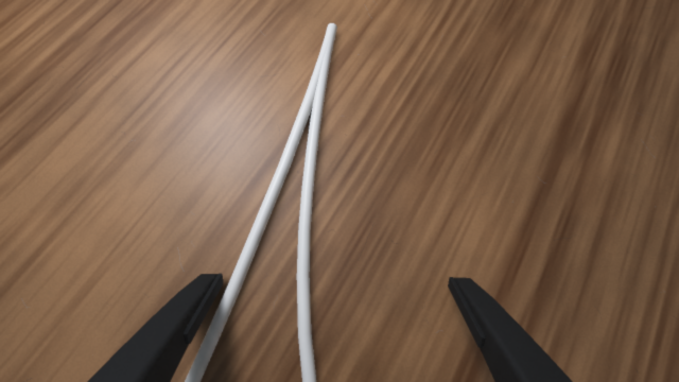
i need the depth for the point at (444,91)
Round it.
=> 17 centimeters
Depth estimate for the point at (14,185), please. Round it.
=> 15 centimeters
Let me know the depth of the point at (110,215). Round it.
=> 14 centimeters
What is the distance between the camera and the point at (624,143)? Round it.
=> 17 centimeters
Can you measure the point at (444,91) to the point at (14,185)? Round it.
=> 22 centimeters
Give me the range from the camera to the point at (405,223). Round it.
=> 15 centimeters
Looking at this photo, what's the depth of the point at (31,178)? Round it.
=> 15 centimeters
